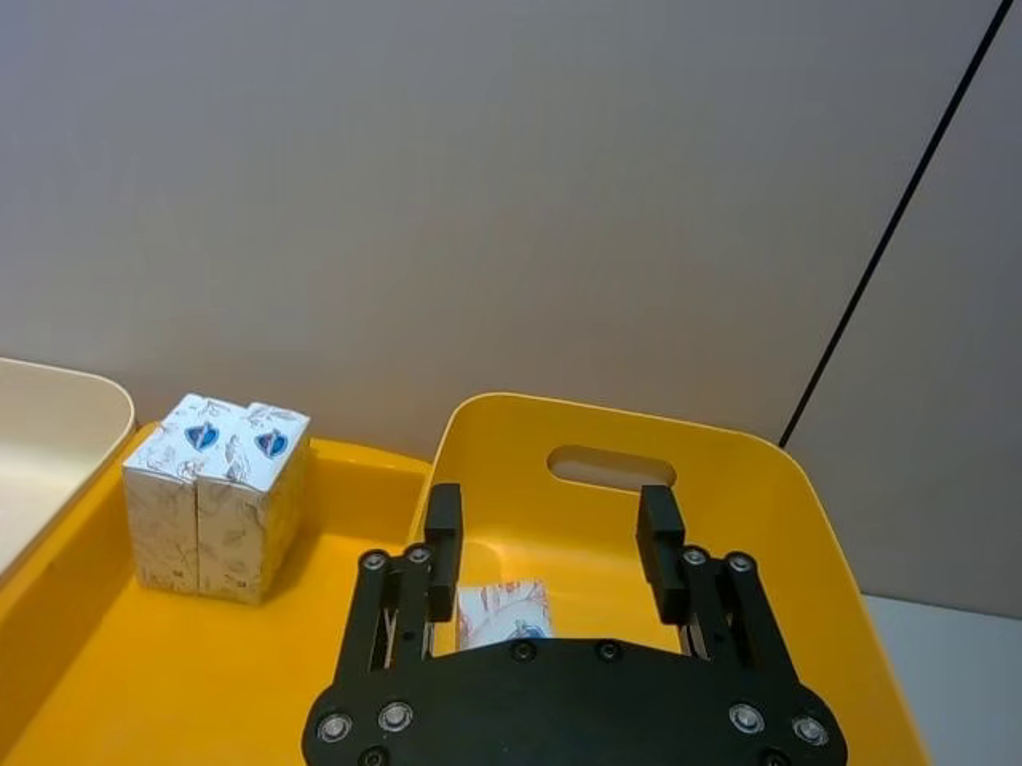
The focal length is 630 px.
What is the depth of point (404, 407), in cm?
38.3
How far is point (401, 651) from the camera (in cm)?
12.8
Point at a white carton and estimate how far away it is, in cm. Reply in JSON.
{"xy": [253, 485], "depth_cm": 30.2}
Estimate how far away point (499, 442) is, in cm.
38.1
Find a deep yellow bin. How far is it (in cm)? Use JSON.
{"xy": [118, 671], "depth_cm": 31.9}
